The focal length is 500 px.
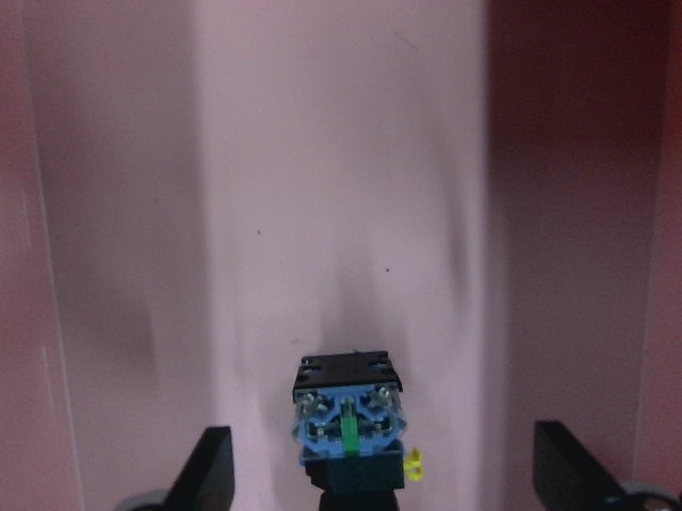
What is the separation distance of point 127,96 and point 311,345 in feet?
0.36

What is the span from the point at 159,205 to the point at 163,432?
3.39 inches

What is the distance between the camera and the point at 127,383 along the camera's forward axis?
0.605 ft

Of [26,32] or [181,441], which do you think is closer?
[26,32]

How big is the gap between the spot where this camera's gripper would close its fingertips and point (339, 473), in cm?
1.8

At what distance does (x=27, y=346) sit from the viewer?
183 millimetres

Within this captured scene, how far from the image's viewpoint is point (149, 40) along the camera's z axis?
165 millimetres

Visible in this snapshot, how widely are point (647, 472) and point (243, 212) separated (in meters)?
0.18

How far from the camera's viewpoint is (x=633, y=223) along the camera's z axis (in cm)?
18.2

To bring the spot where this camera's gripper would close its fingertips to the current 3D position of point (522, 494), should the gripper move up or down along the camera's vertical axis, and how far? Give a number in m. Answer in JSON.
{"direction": "down", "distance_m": 0.037}

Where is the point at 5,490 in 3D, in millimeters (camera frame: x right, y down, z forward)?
(-120, 83, 175)

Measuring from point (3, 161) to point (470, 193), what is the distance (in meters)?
0.17

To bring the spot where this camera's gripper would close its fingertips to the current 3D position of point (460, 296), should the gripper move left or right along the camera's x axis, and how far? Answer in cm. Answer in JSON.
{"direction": "right", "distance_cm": 3.2}

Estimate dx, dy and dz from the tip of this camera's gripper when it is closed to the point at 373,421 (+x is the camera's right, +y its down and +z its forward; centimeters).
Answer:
(-0.2, -0.4, 0.1)

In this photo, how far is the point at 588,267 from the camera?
18.4 centimetres

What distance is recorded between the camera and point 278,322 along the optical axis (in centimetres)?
18.5

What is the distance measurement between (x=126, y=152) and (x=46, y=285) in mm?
58

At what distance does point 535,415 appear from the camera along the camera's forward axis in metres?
0.19

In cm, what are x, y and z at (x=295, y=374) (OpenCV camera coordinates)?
(-1.8, 4.4, 18.8)

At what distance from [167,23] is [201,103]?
0.091ft

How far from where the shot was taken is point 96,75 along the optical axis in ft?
0.55

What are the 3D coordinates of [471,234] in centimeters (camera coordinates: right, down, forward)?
(4.7, -0.8, 18.2)

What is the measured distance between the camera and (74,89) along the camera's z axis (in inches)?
6.58

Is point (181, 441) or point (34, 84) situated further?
point (181, 441)
